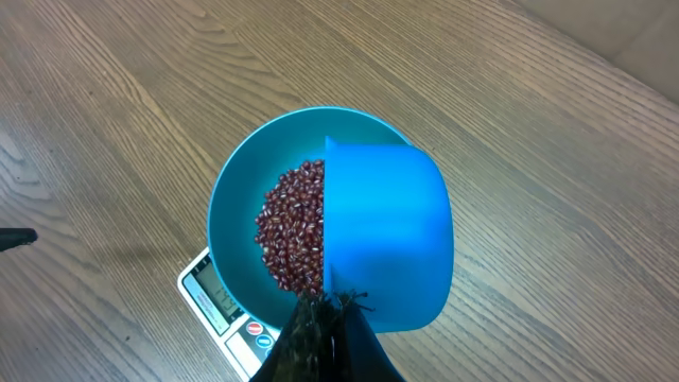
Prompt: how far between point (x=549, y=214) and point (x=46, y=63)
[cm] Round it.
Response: 62

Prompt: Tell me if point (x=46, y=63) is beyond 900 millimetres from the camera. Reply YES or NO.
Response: NO

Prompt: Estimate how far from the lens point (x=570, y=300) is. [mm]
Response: 299

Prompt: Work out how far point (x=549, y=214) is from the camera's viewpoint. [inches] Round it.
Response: 13

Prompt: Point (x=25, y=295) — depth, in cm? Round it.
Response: 36

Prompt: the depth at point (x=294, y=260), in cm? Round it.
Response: 28

